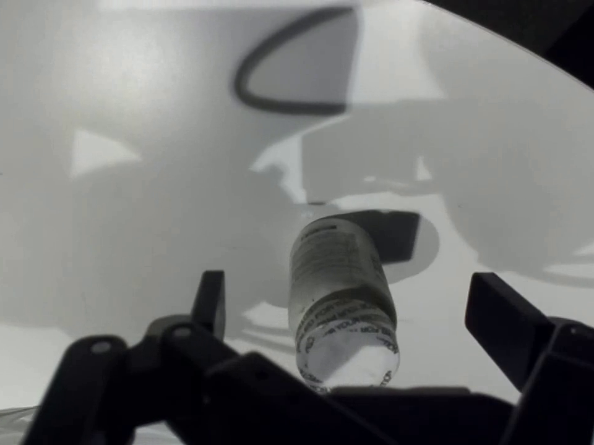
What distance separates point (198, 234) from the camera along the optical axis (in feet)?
0.805

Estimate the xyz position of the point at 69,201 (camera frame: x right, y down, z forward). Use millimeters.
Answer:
(-123, -11, 237)

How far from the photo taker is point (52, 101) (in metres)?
0.213

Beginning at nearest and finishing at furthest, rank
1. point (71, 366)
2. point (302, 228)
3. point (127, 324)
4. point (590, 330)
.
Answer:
point (71, 366) < point (590, 330) < point (302, 228) < point (127, 324)

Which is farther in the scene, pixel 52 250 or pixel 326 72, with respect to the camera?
pixel 52 250

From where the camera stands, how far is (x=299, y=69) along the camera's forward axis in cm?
20.7

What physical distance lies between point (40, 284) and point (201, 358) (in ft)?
0.677

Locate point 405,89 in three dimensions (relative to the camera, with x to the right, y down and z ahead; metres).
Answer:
(0.049, -0.060, 0.212)

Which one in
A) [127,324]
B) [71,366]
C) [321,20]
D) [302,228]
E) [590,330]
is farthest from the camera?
[127,324]

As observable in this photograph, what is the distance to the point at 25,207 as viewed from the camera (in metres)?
0.239

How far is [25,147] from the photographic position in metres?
0.224

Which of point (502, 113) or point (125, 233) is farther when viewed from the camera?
point (125, 233)

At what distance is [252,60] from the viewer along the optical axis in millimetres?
205

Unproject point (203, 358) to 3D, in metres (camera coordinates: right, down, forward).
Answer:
(-0.022, 0.031, 0.103)

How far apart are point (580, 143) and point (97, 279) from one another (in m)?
0.261

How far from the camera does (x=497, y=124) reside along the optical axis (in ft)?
0.717

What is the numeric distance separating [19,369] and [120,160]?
0.577 feet

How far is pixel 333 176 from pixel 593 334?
0.440ft

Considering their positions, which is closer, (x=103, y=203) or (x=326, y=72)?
(x=326, y=72)

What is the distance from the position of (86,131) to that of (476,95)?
0.187 m

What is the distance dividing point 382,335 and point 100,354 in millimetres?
106

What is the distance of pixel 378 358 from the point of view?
0.575ft

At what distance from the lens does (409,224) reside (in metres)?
0.242
